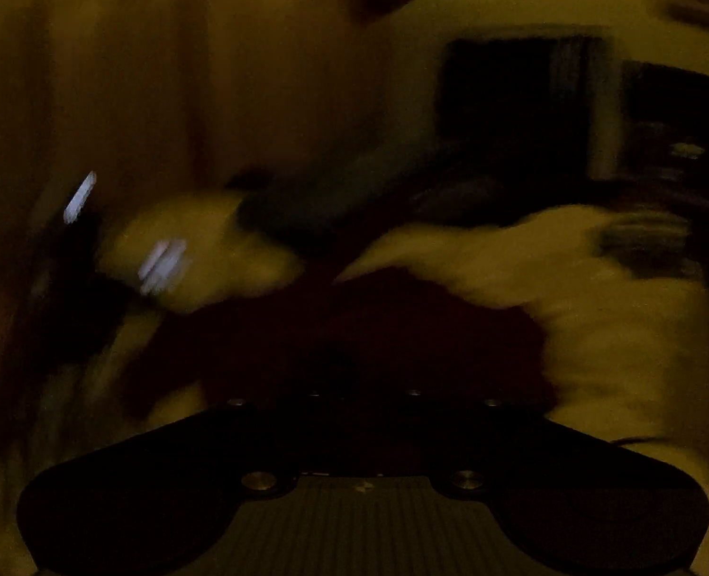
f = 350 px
the spot at (168, 162) camera range = 1.502 m.
the spot at (345, 108)-the spot at (456, 243) closer to camera = The spot at (456, 243).
closest between the spot at (125, 37) and the spot at (620, 271) = The spot at (620, 271).
distance between the spot at (125, 37) and the spot at (624, 272) = 2.141 m.
the spot at (624, 272)-the spot at (573, 93) closer to camera = The spot at (624, 272).
